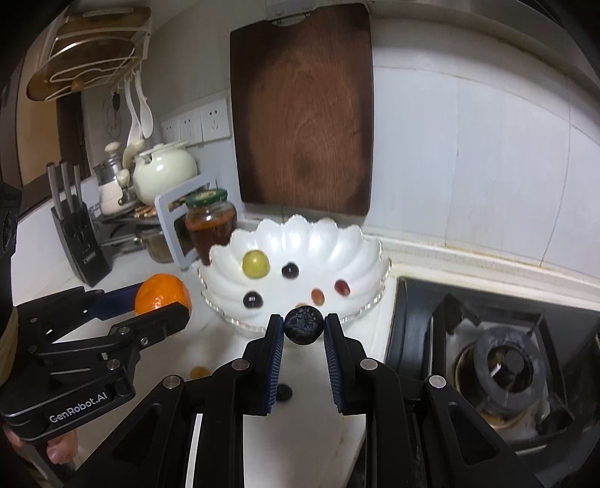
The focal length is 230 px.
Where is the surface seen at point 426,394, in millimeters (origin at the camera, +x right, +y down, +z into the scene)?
(42, 47, 61)

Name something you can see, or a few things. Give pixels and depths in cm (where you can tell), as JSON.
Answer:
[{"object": "small dark wrinkled fruit", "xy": [303, 325], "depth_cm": 12.0}, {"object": "bowl", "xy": [360, 248], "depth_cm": 39.6}, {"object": "mandarin", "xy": [162, 294], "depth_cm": 13.0}, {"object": "gas stove", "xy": [499, 368]}, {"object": "knife block", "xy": [79, 237]}]

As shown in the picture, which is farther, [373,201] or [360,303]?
[373,201]

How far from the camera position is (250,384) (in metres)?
0.073

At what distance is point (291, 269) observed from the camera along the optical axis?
386mm

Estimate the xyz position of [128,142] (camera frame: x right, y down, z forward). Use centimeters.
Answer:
(-44.9, -29.7, 41.1)

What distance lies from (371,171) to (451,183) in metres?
0.145

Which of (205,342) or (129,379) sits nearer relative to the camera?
(129,379)

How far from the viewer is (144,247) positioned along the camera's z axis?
0.565 meters

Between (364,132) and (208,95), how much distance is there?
363 millimetres

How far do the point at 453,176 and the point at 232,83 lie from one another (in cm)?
44.4

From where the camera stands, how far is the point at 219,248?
384 millimetres

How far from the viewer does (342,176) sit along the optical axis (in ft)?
1.205

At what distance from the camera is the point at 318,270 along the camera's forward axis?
1.356 ft

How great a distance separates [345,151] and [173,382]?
0.371 m

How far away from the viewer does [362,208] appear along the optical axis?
0.382m

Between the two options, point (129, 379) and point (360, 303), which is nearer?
point (129, 379)

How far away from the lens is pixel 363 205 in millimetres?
377
